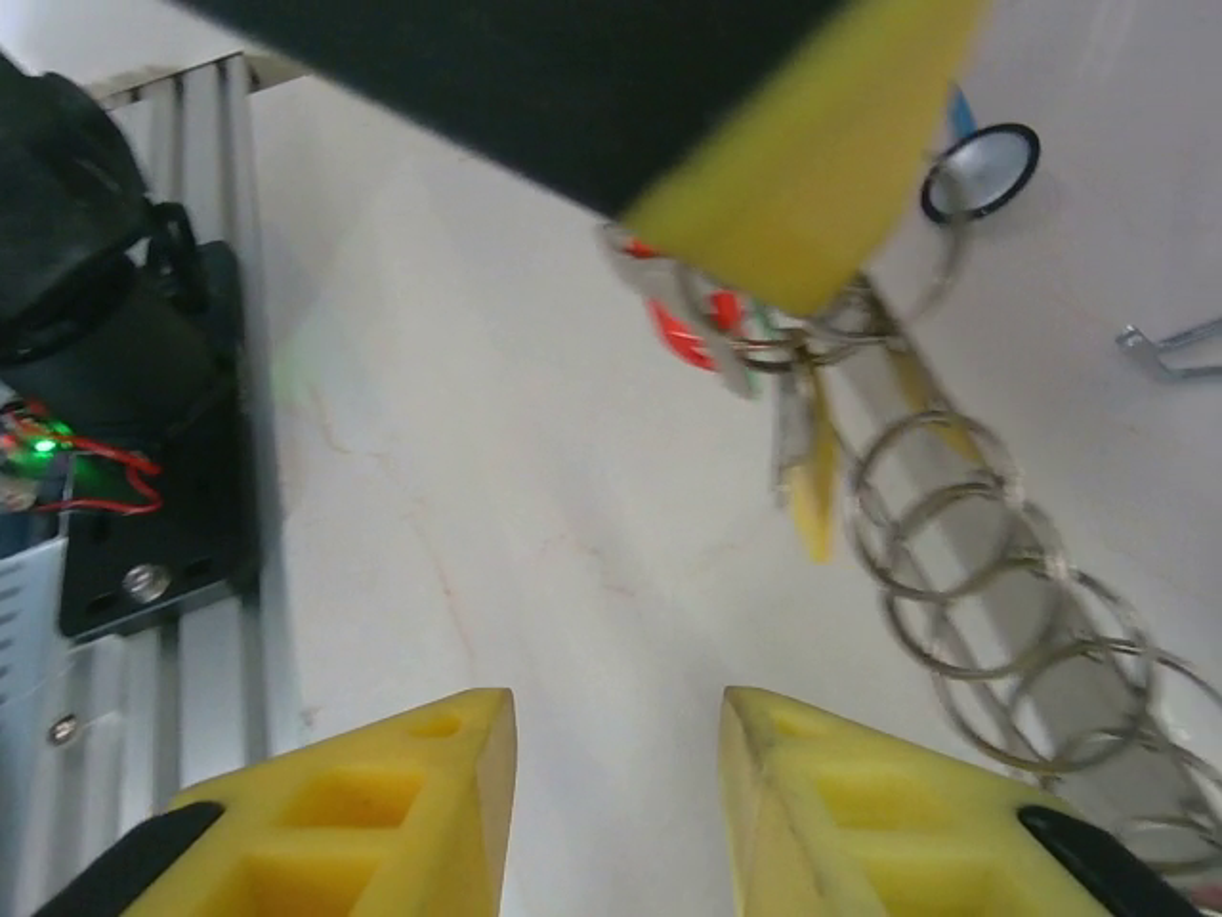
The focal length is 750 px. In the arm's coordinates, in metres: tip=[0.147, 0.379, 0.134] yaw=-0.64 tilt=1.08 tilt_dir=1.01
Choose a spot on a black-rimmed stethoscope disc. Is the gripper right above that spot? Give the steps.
Black-rimmed stethoscope disc: at (984, 174)
Spot straight below the gripper: (686, 857)
Gap right in the picture ≈ 0.132 m
Gap up in the picture ≈ 0.236 m
Picture right, in the arm's axes = (cos(yaw), sin(yaw)) = (cos(-0.64), sin(-0.64)) = (0.802, -0.597)
Picture up, in the arm's axes = (-sin(yaw), cos(yaw)) = (0.597, 0.802)
Move = gap right · picture right + gap up · picture up = 0.132 · (0.802, -0.597) + 0.236 · (0.597, 0.802) = (0.247, 0.110) m
Target = tip + move = (0.147, 0.379) + (0.247, 0.110) = (0.394, 0.489) m
Distance to move = √(0.247² + 0.110²) = 0.270 m
Lined up (within 0.02 m)? 0.270 ≥ 0.02, so no
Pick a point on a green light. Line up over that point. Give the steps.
Green light: at (37, 446)
Spot straight below the gripper: (686, 857)
Gap right in the picture ≈ -0.235 m
Gap up in the picture ≈ 0.137 m
Picture right, in the arm's axes = (cos(yaw), sin(yaw)) = (cos(-0.64), sin(-0.64)) = (0.802, -0.597)
Picture up, in the arm's axes = (-sin(yaw), cos(yaw)) = (0.597, 0.802)
Move = gap right · picture right + gap up · picture up = -0.235 · (0.802, -0.597) + 0.137 · (0.597, 0.802) = (-0.107, 0.250) m
Target = tip + move = (0.147, 0.379) + (-0.107, 0.250) = (0.040, 0.629) m
Distance to move = √((-0.107)² + 0.250²) = 0.272 m
Already lined up (within 0.02 m)? 0.272 ≥ 0.02, so no
